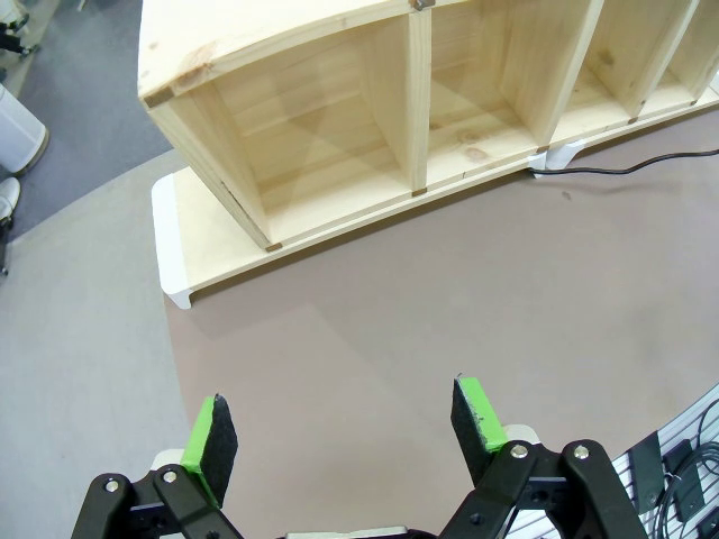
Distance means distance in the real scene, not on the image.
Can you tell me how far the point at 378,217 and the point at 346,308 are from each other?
12.2 cm

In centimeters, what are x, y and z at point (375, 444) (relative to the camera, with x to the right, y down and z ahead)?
(2.0, 20.3, 46.2)

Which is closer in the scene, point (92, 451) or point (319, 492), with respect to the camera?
point (319, 492)

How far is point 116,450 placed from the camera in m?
1.28

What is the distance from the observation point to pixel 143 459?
4.148ft

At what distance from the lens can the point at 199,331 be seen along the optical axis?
53.4cm

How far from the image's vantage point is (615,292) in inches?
18.99

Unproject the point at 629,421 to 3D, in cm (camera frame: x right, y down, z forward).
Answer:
(35.2, 19.0, 42.5)

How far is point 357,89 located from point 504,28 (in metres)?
0.22

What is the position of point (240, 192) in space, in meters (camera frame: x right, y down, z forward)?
(-0.119, -0.083, 0.392)

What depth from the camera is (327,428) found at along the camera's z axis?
47.5cm

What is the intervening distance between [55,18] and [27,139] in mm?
2208

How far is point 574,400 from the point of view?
0.45 meters

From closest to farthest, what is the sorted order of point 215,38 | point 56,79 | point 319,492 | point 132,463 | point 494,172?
point 215,38, point 319,492, point 494,172, point 132,463, point 56,79

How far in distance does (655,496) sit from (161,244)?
2.509 ft

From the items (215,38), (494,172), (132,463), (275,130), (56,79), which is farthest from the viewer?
(56,79)

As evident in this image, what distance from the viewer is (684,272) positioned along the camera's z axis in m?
0.47

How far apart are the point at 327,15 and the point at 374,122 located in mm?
304

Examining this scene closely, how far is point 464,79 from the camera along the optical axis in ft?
1.76

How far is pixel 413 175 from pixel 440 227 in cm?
10.8

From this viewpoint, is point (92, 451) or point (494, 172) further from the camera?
point (92, 451)

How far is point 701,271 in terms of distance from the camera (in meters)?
0.47
